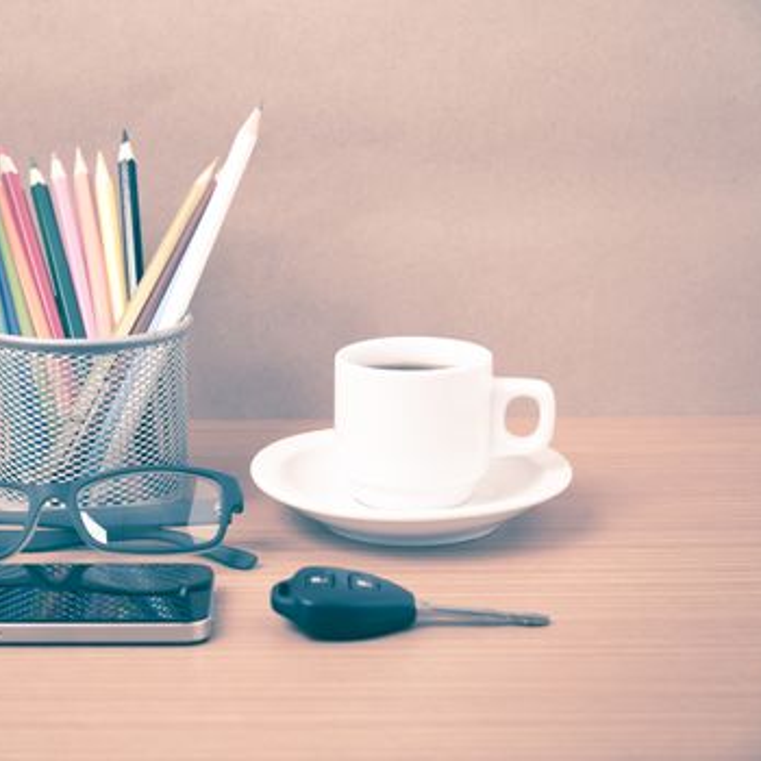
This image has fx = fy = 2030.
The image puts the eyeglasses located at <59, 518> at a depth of 81.1 cm.
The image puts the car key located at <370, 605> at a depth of 70.6 cm.
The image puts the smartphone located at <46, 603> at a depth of 72.2 cm.
